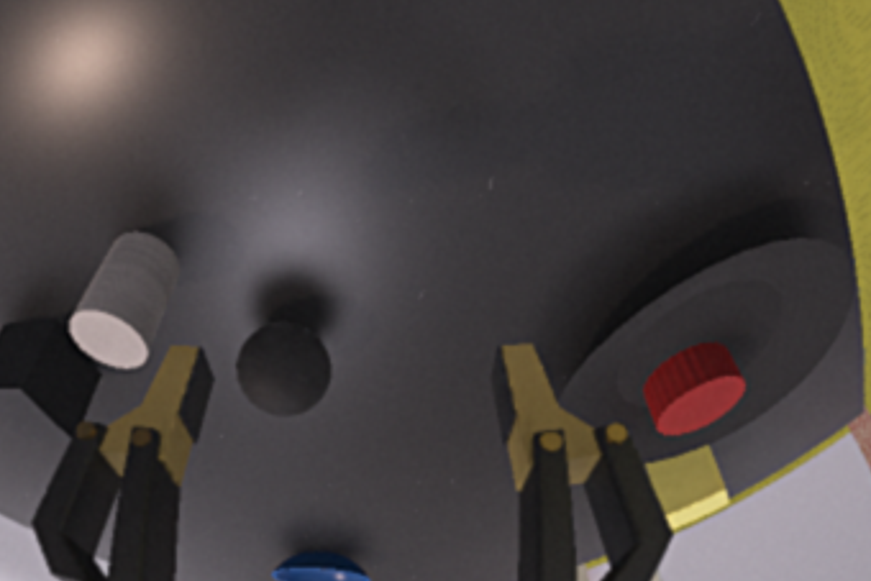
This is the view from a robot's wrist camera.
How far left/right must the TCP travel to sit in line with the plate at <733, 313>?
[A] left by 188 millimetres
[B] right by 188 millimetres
[B] right by 188 millimetres
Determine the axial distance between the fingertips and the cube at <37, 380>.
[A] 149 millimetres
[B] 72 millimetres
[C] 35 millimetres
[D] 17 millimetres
[C] 35 millimetres
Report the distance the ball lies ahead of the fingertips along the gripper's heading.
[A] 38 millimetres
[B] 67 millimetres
[A] 38 millimetres
